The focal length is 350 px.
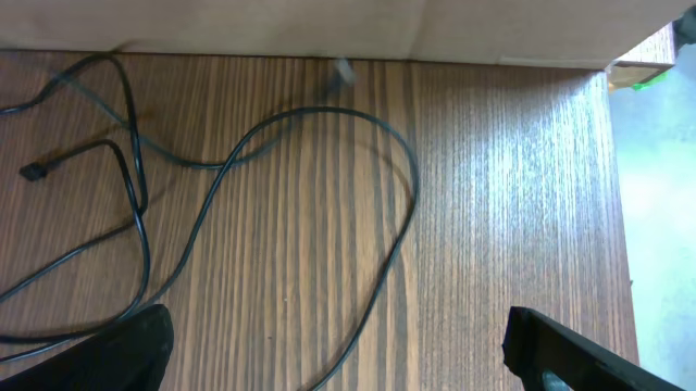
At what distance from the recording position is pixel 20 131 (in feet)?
0.81

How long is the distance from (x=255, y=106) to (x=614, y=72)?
266 millimetres

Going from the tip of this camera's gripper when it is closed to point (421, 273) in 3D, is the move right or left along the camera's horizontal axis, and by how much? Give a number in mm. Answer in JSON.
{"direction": "right", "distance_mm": 50}

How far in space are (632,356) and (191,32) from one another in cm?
35.5

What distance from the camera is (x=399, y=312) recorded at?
226mm

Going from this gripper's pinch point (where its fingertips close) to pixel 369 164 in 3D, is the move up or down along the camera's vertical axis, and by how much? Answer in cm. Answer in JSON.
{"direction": "up", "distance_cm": 5.6}

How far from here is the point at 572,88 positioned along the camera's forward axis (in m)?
0.26

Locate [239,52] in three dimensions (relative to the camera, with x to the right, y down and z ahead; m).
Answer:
(-0.076, -0.103, 0.254)

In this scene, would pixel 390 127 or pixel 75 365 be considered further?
pixel 390 127

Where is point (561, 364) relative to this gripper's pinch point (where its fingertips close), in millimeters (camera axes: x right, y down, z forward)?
(46, 1, -20)

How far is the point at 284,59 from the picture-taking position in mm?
257

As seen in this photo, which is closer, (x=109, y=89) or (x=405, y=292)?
(x=405, y=292)

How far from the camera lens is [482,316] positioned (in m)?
0.23

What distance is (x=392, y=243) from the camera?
234 millimetres

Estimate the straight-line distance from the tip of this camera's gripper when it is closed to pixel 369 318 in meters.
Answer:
0.14

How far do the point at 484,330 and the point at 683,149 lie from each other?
133.8 cm

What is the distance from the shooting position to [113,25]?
0.23 metres

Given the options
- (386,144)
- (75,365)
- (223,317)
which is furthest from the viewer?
(386,144)

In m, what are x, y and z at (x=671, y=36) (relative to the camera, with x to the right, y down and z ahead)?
(0.241, -0.117, 0.258)

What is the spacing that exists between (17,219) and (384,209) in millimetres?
247

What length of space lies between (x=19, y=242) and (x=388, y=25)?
28.1 centimetres

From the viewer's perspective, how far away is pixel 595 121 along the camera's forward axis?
253 millimetres

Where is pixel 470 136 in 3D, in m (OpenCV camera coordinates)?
(0.089, -0.041, 0.248)

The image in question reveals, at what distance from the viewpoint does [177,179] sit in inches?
9.45

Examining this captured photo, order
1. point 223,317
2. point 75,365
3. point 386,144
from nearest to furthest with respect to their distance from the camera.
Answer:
point 75,365 → point 223,317 → point 386,144

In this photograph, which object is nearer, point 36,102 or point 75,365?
point 75,365

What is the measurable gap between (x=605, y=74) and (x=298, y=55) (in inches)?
8.97
